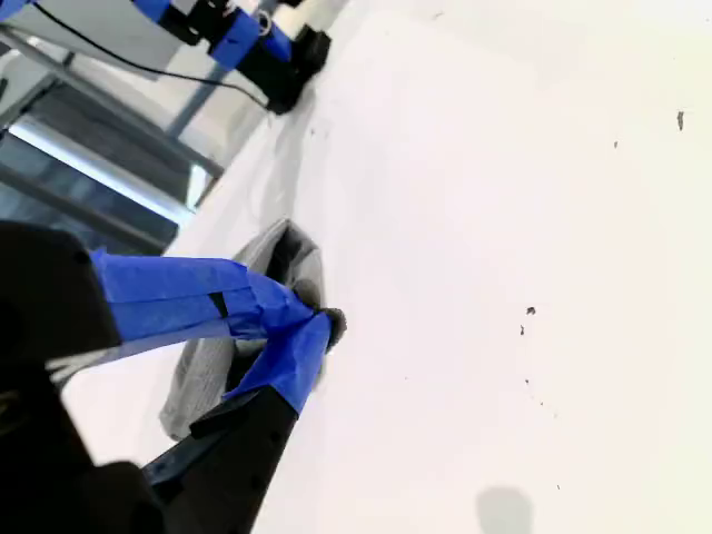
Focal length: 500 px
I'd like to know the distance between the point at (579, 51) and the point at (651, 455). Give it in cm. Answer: Best guess: 14.6 centimeters.
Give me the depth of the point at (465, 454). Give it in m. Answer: Around 0.142 meters.
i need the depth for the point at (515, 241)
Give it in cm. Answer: 16.6 centimeters, roughly.
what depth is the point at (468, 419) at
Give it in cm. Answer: About 14.6 centimeters from the camera.
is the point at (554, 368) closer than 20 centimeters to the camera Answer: yes
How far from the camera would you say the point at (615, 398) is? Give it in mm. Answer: 120 millimeters.
